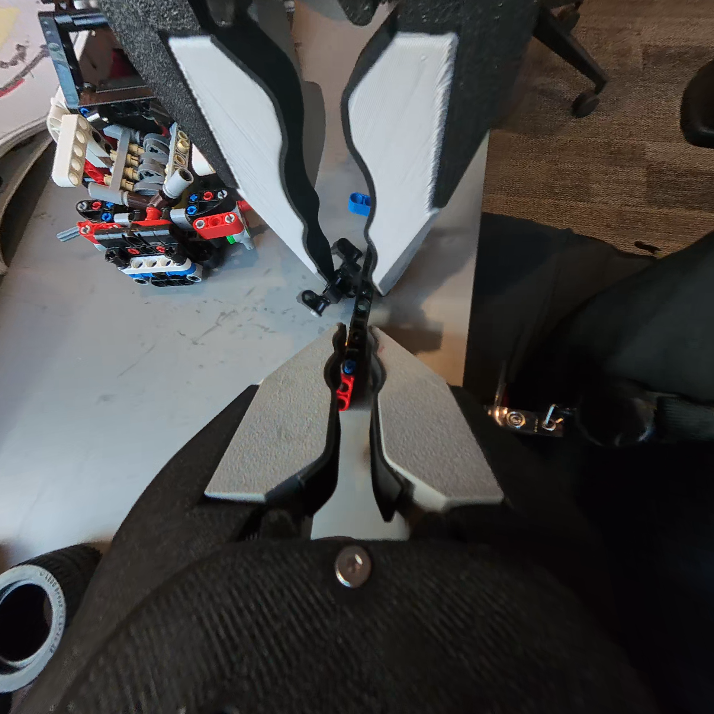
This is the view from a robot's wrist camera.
Which is farther out, the long black beam at (361, 309) or the booklet at (19, 77)? Answer in a sentence. The booklet sits farther back.
Which is farther out, the grey table at (116, 386) or the spot at pixel (607, 230)? Answer in a sentence. The spot at pixel (607, 230) sits farther back.
Which is farther out, the spot at pixel (278, 137) or the part-built lego model at (147, 216)? Answer in a sentence. The part-built lego model at (147, 216) sits farther back.
Which is farther out, the spot at pixel (179, 30) or the spot at pixel (45, 67)? Answer in a sentence. The spot at pixel (45, 67) sits farther back.
Which is farther out, the spot at pixel (80, 314) or the spot at pixel (491, 427)? Answer in a sentence. The spot at pixel (80, 314) sits farther back.
